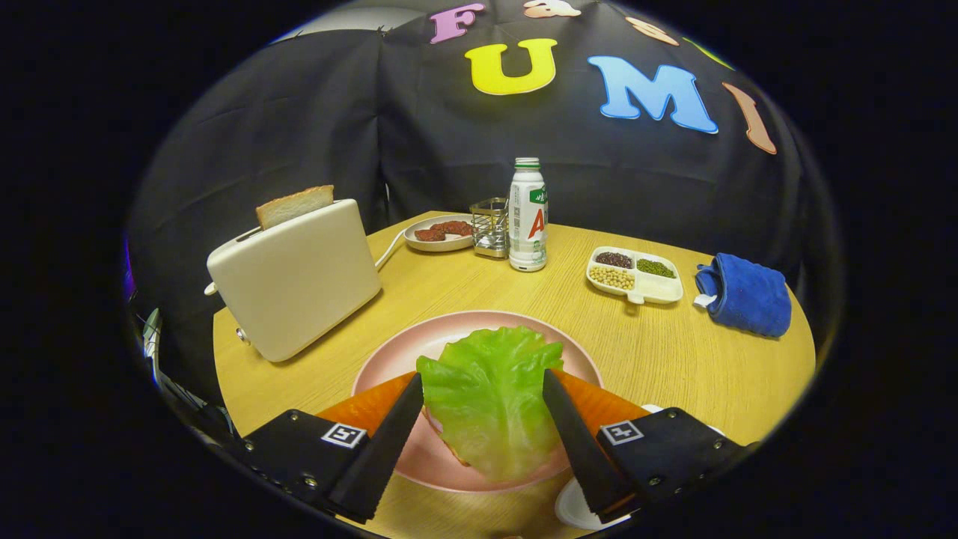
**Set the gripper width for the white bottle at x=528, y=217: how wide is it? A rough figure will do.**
6 cm.

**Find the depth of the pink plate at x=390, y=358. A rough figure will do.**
21 cm.

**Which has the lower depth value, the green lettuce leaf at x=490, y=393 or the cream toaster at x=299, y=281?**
The green lettuce leaf.

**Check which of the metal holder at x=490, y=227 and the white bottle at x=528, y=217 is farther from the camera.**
The metal holder.

